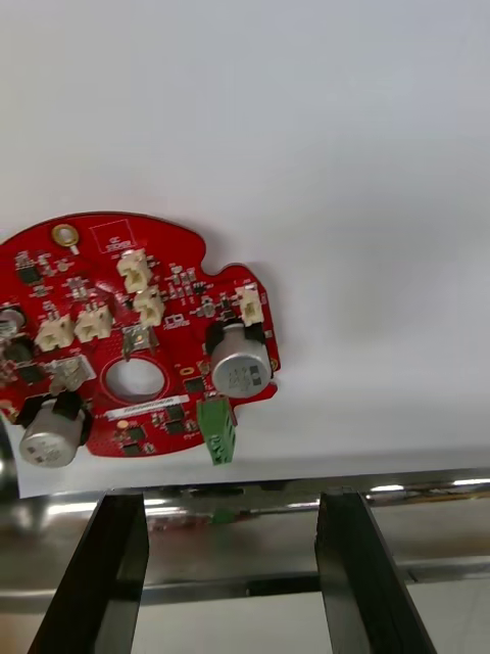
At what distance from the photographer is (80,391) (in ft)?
0.41

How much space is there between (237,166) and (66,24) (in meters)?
0.05

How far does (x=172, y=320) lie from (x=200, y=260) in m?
0.02

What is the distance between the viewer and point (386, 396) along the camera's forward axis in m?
0.14

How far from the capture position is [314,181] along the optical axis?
11.3 centimetres

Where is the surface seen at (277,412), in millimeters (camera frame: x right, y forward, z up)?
(15, 143, -34)

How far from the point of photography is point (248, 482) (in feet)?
0.51

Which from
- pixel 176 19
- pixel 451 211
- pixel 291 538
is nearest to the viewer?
pixel 176 19

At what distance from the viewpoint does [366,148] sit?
4.36 inches

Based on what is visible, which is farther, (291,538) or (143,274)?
(291,538)

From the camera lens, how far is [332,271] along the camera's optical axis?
0.406ft

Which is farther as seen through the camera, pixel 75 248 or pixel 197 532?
pixel 197 532

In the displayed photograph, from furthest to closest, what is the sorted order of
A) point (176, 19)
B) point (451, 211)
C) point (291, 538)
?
point (291, 538) > point (451, 211) > point (176, 19)

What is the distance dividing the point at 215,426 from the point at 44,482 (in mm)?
73

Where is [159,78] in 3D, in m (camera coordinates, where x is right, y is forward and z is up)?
(-0.019, 0.100, 0.060)

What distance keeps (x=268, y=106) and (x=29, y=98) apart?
0.06 meters

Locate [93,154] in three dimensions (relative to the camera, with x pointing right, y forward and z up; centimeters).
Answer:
(-3.8, 10.6, 4.3)

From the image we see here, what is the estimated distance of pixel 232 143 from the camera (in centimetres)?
10.8

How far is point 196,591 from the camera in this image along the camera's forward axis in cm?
13.1

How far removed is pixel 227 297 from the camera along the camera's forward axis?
0.11 metres

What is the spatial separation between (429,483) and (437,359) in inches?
2.09

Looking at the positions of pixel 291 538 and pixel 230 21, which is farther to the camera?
pixel 291 538

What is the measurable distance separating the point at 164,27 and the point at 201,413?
0.11m
